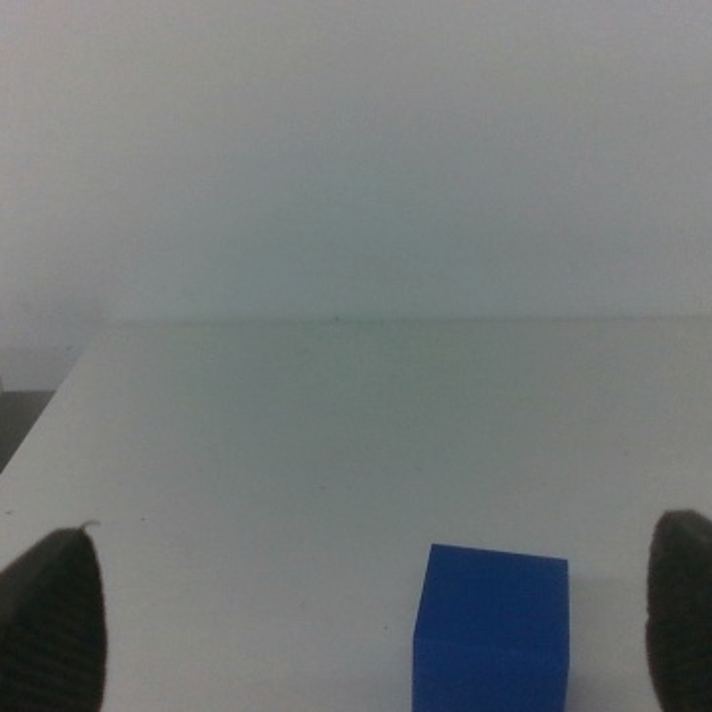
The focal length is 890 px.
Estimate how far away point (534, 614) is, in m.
0.299
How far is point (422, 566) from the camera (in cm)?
40.3
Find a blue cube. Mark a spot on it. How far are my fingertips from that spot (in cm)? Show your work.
Where the fingertips would meet: pixel (375, 589), depth ≈ 11.9 cm
Blue cube: pixel (493, 616), depth ≈ 29.8 cm
Ahead = object depth - fingertip depth = 29.8 - 11.9 = 17.9 cm
Right of the fingertips ≈ 4.5 cm
Down from the fingertips ≈ 5.5 cm
Straight-line distance = √(ahead² + right² + down²) = √(17.9² + 4.5² + 5.5²) = 19.3 cm
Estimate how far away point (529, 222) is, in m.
0.602
